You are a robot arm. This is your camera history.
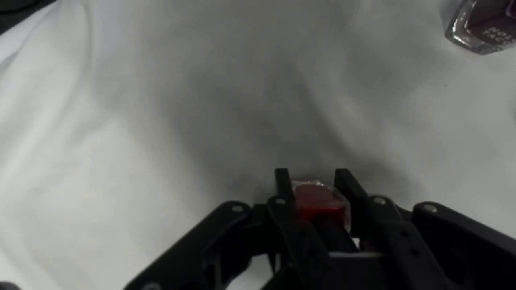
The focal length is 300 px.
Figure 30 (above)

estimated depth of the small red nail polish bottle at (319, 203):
5.2 in.
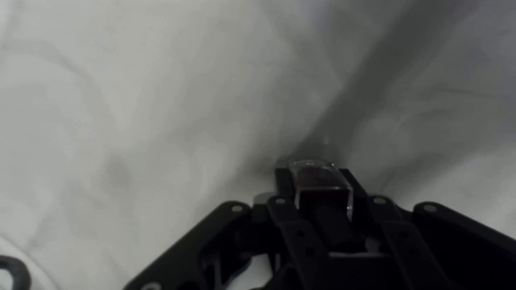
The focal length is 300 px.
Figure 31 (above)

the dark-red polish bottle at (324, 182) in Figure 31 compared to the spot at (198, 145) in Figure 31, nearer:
The dark-red polish bottle at (324, 182) in Figure 31.
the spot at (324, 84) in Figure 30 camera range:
6.9 in.
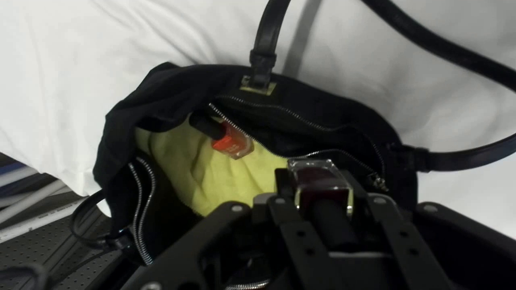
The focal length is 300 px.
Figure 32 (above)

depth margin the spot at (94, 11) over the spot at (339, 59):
2.1 in.
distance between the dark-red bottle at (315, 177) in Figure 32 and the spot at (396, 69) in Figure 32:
7.8 in.
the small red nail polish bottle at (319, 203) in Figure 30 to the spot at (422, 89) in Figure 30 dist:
4.0 in.
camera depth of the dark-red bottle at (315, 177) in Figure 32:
5.7 in.
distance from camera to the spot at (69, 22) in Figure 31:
6.6 in.
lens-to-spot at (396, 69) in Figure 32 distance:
11.3 in.
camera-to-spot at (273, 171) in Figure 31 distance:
7.3 in.
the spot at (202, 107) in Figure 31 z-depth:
7.0 in.
